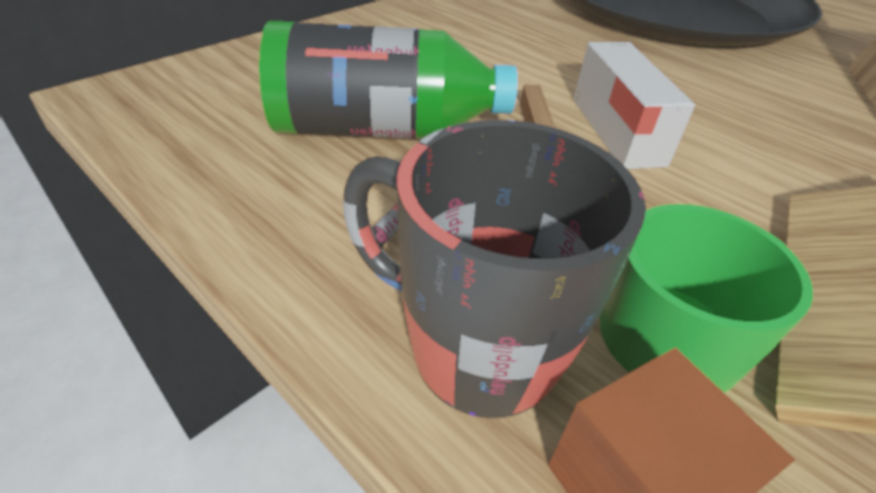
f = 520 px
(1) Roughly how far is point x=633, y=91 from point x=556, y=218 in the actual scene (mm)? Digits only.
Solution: 158
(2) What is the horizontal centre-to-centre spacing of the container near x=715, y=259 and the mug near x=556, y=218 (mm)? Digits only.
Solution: 86
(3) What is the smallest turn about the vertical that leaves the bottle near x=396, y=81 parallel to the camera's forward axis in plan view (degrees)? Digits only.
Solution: 87
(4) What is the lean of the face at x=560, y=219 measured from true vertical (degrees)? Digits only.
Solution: 3
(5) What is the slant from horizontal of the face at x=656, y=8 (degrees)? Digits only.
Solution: 0
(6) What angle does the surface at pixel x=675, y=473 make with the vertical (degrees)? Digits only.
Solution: 90
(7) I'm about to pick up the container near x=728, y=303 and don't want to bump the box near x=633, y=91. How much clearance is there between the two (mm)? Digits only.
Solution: 99
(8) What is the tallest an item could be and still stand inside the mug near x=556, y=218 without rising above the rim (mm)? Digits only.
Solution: 89
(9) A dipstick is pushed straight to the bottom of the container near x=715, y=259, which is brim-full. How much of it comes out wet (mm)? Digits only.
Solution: 47
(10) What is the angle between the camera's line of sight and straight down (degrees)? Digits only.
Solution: 47
